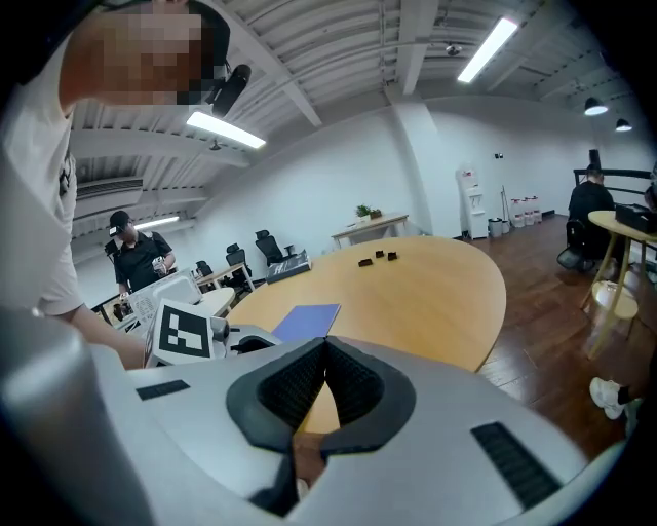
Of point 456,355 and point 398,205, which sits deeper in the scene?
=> Point 398,205
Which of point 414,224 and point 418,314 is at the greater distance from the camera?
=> Point 414,224
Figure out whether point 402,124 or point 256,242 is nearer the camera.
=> Point 402,124
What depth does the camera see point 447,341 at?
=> Roughly 0.6 ft
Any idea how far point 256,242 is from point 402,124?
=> Roughly 11.3 ft
